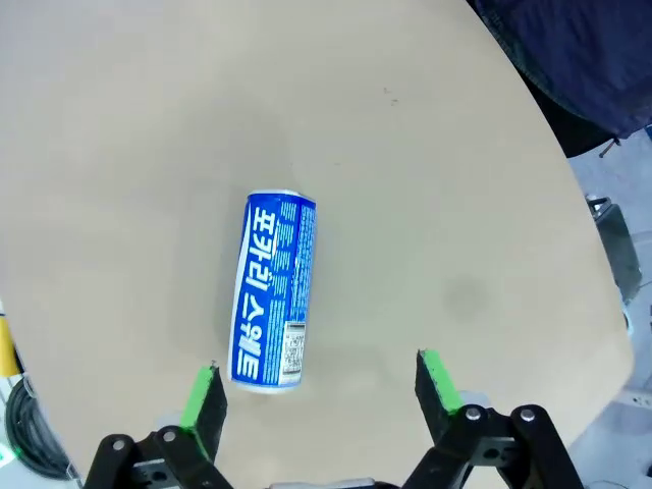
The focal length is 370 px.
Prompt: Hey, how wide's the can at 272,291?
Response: 0.048 metres.

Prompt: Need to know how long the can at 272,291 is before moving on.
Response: 0.129 metres.

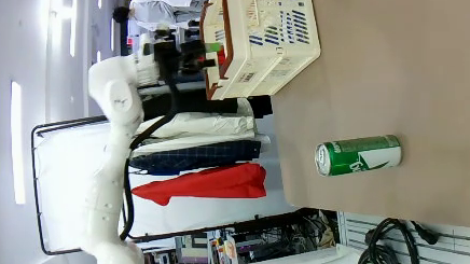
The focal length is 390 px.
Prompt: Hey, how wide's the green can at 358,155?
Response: 0.049 metres.

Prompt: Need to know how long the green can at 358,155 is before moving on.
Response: 0.140 metres.

